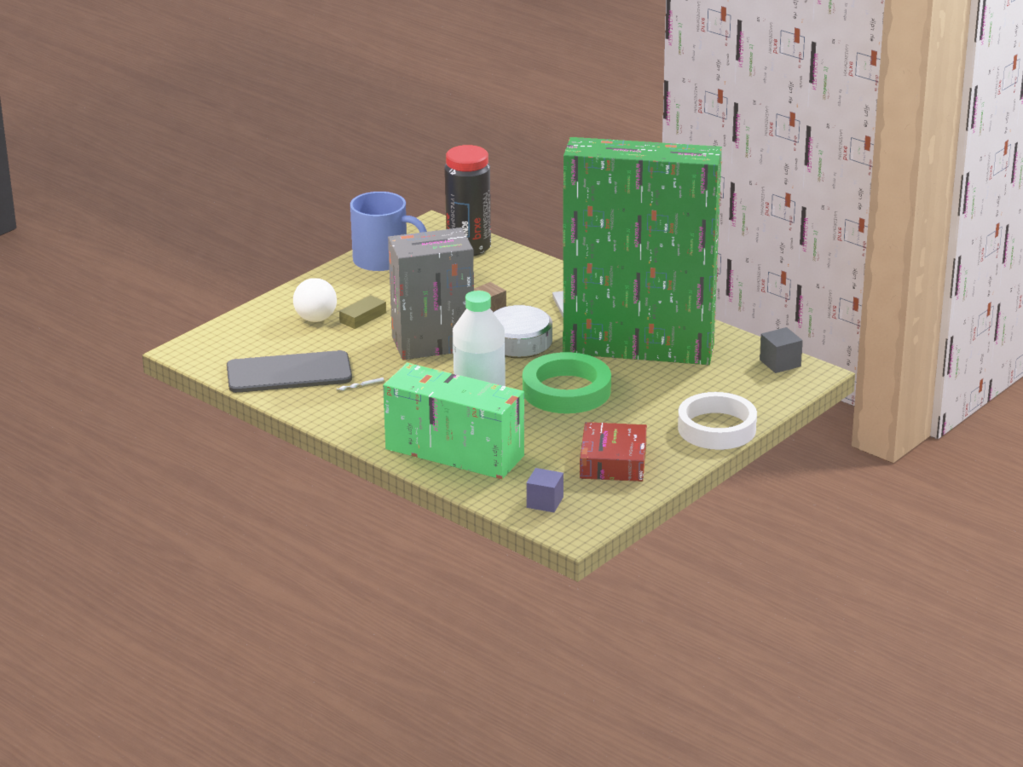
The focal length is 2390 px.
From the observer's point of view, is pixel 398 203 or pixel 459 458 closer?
pixel 459 458

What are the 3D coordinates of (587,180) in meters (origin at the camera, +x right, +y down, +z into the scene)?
(0.093, -0.249, 2.924)

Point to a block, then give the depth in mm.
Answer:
[362,312], 3118 mm

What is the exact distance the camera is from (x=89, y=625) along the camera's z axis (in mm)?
3829

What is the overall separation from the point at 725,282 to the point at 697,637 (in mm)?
925

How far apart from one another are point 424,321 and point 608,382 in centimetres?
25.5

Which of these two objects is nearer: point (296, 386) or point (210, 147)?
point (296, 386)

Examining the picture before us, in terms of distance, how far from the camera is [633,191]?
2.92 metres

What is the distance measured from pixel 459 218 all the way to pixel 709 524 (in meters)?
1.02

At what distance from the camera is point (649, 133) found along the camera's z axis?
5.46 m

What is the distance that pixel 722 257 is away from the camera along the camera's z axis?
14.665 feet

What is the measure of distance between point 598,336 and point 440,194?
7.229ft

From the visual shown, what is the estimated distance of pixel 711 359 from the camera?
303.9 centimetres

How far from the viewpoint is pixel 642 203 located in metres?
2.93

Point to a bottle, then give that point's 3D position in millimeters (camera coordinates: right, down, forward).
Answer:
[479,342], at (-38, -50, 2867)

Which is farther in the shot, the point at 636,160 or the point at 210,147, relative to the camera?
the point at 210,147

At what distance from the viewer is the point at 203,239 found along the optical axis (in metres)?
5.01

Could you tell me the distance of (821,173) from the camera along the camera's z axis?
4233 millimetres

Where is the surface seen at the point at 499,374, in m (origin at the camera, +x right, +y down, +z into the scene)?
(-0.014, -0.011, 2.904)
